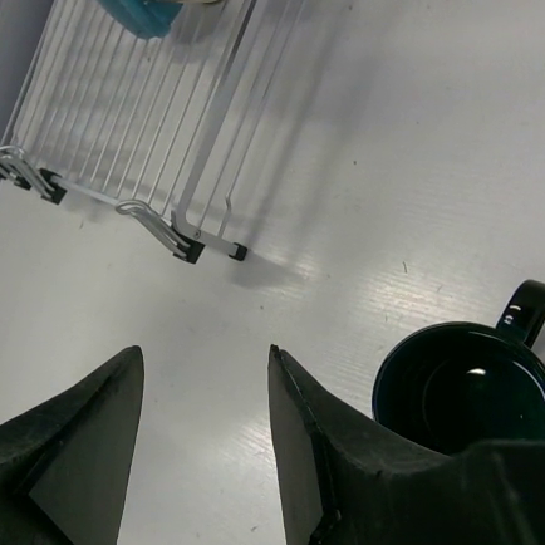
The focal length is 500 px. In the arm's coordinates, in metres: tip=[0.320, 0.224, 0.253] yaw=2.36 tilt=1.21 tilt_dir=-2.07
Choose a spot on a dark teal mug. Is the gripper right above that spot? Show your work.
Dark teal mug: pixel (469, 396)
Going straight down, the gripper lands at: (390, 389)
Offset right in the image ≈ 0.029 m
Offset up in the image ≈ -0.002 m
Image right, in the arm's axes = (cos(yaw), sin(yaw)) = (cos(2.36), sin(2.36)) = (-0.710, 0.704)
Image up, in the arm's axes = (-sin(yaw), cos(yaw)) = (-0.704, -0.710)
Move = offset right * image right + offset up * image up = 0.029 * (-0.710, 0.704) + (-0.002) * (-0.704, -0.710) = (-0.019, 0.022) m
New position = tip + move = (0.320, 0.224) + (-0.019, 0.022) = (0.301, 0.246) m
Distance to move = sqrt((-0.019)^2 + 0.022^2) = 0.029 m
Lined up (within 0.02 m)? 0.029 >= 0.02, so no
